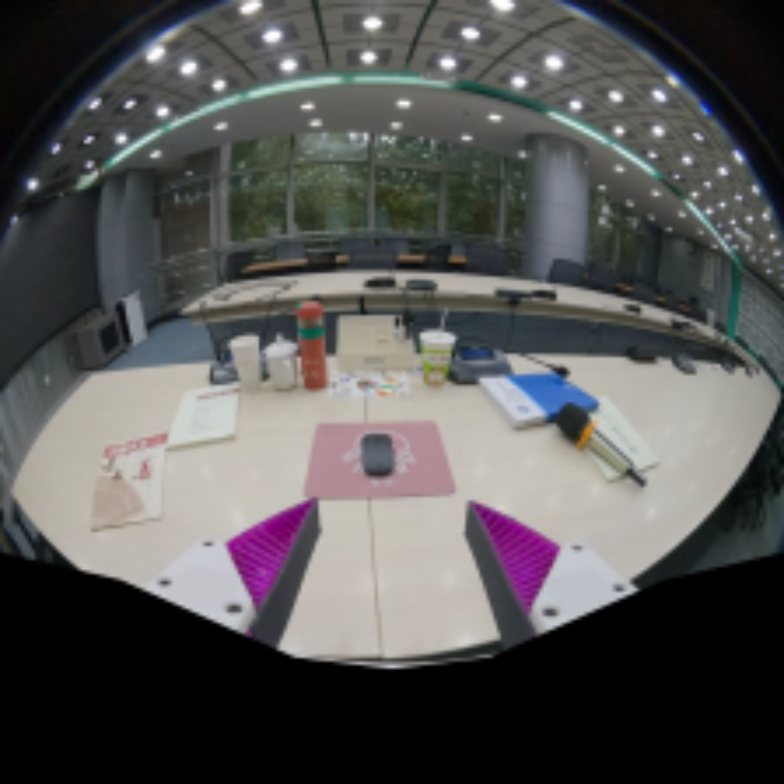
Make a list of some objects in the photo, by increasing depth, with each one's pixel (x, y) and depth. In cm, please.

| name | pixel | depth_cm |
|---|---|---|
| red mouse pad | [425, 470] | 54.3 |
| black computer mouse | [376, 449] | 57.5 |
| black microphone | [575, 425] | 57.6 |
| white book | [204, 414] | 65.1 |
| white book | [519, 407] | 68.1 |
| red thermos bottle | [309, 316] | 69.2 |
| white paper cup | [243, 348] | 69.8 |
| white ceramic mug | [281, 358] | 72.4 |
| blue folder | [551, 393] | 73.5 |
| white paper cup | [435, 348] | 74.1 |
| beige box | [365, 341] | 89.6 |

